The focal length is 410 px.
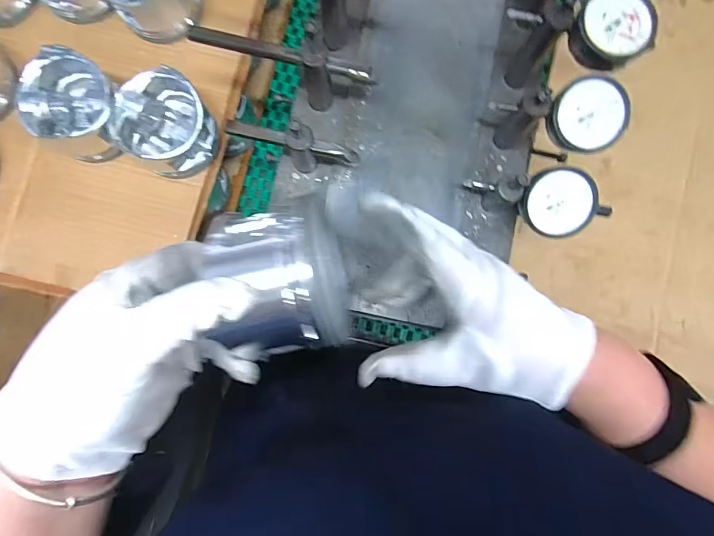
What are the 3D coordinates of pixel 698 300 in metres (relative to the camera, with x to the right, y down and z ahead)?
(0.434, 0.041, 0.530)

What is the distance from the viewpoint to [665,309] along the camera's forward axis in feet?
1.71

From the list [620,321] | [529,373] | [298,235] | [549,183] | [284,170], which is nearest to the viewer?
[298,235]

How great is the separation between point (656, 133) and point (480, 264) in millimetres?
487

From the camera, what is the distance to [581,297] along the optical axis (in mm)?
516

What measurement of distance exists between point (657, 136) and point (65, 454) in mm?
690

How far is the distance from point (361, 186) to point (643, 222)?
15.76 inches

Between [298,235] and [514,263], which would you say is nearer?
[298,235]

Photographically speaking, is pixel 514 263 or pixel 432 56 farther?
pixel 514 263

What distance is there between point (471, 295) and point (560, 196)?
0.15 meters

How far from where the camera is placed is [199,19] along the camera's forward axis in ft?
1.49

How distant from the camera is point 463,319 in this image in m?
0.23

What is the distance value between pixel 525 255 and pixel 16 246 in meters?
0.57

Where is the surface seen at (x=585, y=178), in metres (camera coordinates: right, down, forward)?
(0.173, -0.068, 0.314)

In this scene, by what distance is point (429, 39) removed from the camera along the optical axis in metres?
0.38

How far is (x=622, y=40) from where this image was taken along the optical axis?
0.29m

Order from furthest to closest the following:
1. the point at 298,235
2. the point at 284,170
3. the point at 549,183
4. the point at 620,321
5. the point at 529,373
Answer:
the point at 620,321, the point at 284,170, the point at 549,183, the point at 529,373, the point at 298,235

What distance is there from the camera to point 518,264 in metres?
0.52

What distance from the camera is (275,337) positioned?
211 mm

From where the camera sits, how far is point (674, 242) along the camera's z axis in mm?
528

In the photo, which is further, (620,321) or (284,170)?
(620,321)

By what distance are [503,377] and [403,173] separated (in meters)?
0.20

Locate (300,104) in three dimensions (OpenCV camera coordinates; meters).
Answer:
(-0.052, -0.152, 0.380)
